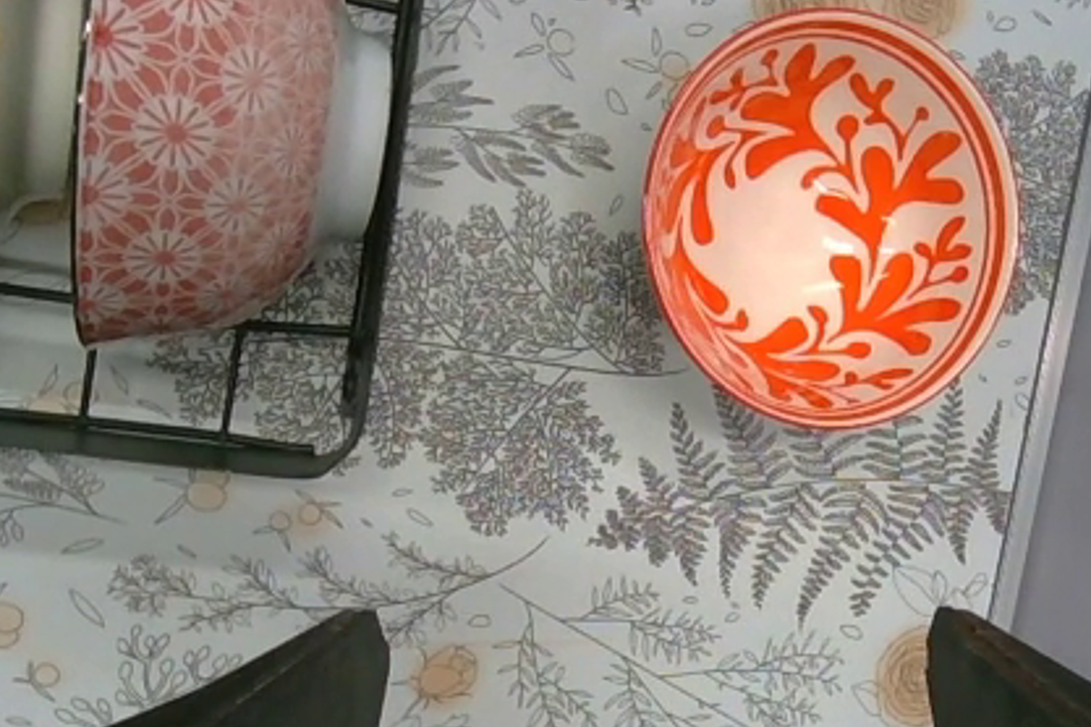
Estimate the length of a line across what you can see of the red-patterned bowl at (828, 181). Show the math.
Real size: about 11.3 cm
Opposite edges: (830, 11), (830, 424)
Size in pixels = 424 - 11 = 413 px
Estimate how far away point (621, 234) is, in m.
0.329
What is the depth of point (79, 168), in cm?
18.3
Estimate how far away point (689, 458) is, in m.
0.345
